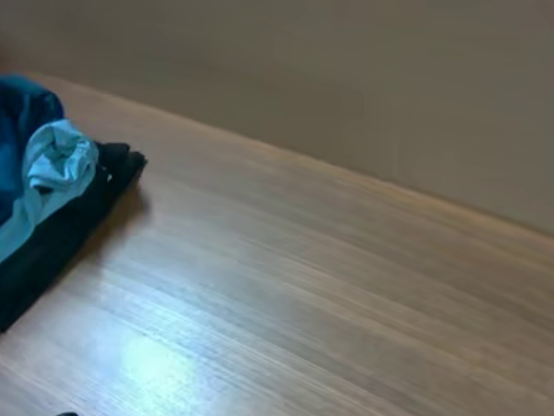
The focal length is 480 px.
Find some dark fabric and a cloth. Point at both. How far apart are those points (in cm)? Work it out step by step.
Dark fabric: at (12, 286), depth: about 50.6 cm
Cloth: at (68, 149), depth: about 52.0 cm
Offset in the image plane: about 15.8 cm
Depth offset = 52.0 - 50.6 = 1.4 cm
Distance = sqrt(offset in the image plane^2 + depth offset^2) = sqrt(15.8^2 + 1.4^2) = 15.9 cm
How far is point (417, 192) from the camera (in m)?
0.542
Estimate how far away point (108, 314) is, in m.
0.505
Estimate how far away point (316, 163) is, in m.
0.584
